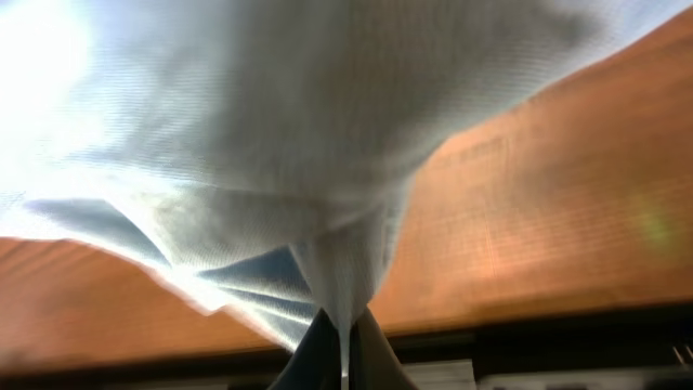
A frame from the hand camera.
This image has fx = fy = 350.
Give the depth of the spot at x=361, y=140 relative to the camera. In millimetres, please.
Answer: 104
I'd like the distance from the camera to the spot at x=412, y=20. In millimetres, please.
Answer: 80
How far does the spot at x=77, y=68 lie from the point of view of this shot (millimetres)?
Answer: 100
Which object has the greater depth, the spot at x=638, y=69 or the spot at x=231, y=228?
Answer: spot at x=231, y=228
Is it the case that the spot at x=133, y=280 is closer to the camera than the spot at x=645, y=311?
Answer: No.
